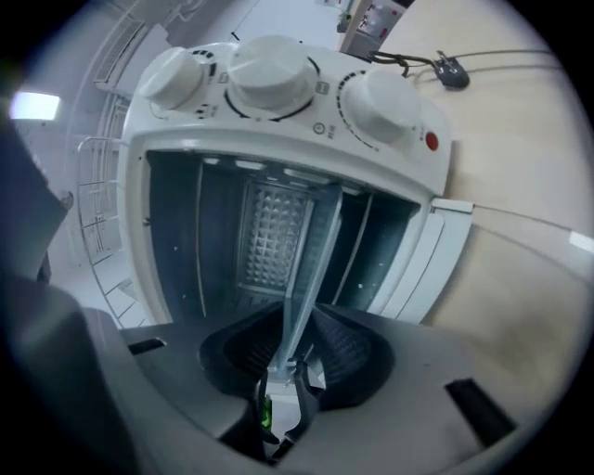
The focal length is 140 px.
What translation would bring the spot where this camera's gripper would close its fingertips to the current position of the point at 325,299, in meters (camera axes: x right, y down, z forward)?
(0.046, 0.039, 0.075)

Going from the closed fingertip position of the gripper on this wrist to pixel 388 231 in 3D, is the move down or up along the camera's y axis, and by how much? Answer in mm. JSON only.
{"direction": "up", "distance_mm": 55}

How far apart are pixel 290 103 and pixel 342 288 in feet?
0.613

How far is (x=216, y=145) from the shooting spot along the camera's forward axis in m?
0.067

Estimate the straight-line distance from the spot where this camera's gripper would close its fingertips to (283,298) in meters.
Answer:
0.302

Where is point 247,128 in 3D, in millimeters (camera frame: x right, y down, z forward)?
(-26, -54, 60)

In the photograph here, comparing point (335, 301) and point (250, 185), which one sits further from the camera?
point (250, 185)

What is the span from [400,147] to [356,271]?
13.5cm

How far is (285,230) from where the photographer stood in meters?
0.331

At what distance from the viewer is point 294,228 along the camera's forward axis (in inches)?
12.97

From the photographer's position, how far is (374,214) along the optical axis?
14.1 centimetres

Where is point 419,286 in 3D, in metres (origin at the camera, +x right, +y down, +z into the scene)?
(0.088, 0.038, 0.077)

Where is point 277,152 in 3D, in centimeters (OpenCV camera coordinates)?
(-1.1, -4.4, 7.0)

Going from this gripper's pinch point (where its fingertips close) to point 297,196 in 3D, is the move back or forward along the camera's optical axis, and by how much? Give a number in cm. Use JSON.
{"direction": "forward", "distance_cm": 20.1}

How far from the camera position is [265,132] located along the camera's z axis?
2.43 inches

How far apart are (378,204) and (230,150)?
143 mm

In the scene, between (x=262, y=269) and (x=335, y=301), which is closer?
(x=335, y=301)

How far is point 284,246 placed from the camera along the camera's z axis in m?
0.343

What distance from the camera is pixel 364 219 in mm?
145

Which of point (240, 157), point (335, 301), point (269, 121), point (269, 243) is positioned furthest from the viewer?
point (269, 243)

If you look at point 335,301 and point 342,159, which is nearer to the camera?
point 342,159

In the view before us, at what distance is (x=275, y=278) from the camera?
371 mm

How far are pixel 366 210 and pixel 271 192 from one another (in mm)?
221

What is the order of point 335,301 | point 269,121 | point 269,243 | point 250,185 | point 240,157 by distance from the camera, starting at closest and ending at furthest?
point 269,121, point 240,157, point 335,301, point 250,185, point 269,243

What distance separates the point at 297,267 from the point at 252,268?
0.121 meters

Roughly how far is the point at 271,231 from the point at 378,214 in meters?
0.246

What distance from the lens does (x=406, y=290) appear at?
87 millimetres
